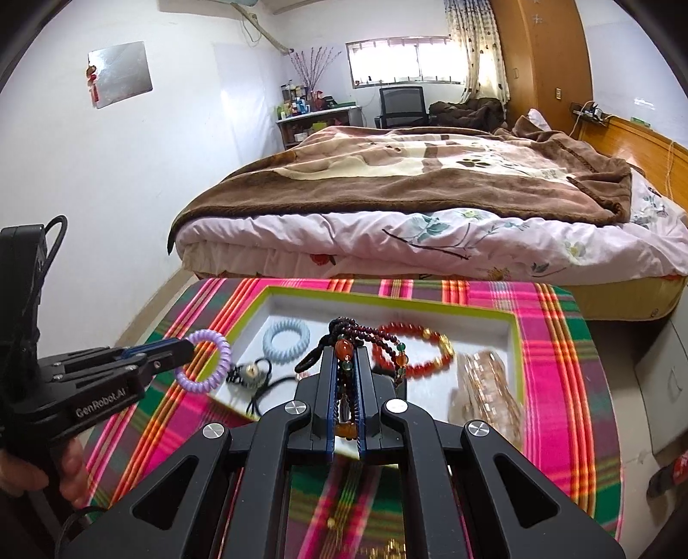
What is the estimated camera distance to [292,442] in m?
0.067

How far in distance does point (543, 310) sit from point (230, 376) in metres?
0.353

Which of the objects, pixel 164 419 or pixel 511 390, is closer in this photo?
pixel 511 390

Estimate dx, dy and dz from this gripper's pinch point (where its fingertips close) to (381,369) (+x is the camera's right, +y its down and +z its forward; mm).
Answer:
(23, 13, 26)

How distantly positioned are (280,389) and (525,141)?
1.730 metres

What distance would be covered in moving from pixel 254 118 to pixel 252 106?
109mm

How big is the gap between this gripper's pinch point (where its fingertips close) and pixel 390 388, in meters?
0.042

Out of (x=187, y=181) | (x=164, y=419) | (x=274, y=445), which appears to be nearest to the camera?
(x=274, y=445)

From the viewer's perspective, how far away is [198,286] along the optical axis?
15.78 inches

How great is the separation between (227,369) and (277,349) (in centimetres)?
10.0

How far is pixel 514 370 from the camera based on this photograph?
0.183 metres

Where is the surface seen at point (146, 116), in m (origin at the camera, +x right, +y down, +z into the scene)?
(-1.088, -0.961, 0.927)

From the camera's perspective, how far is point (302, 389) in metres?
0.091

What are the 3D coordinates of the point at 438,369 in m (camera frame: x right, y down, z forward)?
(0.087, 0.073, 0.221)

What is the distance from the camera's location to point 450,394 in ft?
0.656

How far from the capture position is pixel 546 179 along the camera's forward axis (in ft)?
2.316

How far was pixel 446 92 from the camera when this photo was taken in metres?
1.869

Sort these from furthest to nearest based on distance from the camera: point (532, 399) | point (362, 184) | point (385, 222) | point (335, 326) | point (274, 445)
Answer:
point (362, 184) → point (385, 222) → point (532, 399) → point (335, 326) → point (274, 445)

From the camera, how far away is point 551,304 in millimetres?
247

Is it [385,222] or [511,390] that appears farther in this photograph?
[385,222]

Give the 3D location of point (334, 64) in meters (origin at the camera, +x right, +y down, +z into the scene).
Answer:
(-0.075, -2.268, 1.961)

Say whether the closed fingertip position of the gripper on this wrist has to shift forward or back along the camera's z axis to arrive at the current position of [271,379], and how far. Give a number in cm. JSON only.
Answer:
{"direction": "forward", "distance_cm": 11.3}

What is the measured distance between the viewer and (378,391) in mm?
89

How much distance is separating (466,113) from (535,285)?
7.250ft

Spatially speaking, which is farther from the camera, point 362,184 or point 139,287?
point 139,287

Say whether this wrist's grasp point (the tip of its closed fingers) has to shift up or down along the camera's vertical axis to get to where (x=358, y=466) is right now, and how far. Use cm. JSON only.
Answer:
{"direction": "down", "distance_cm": 10.0}

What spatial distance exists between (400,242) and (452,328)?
1.070ft
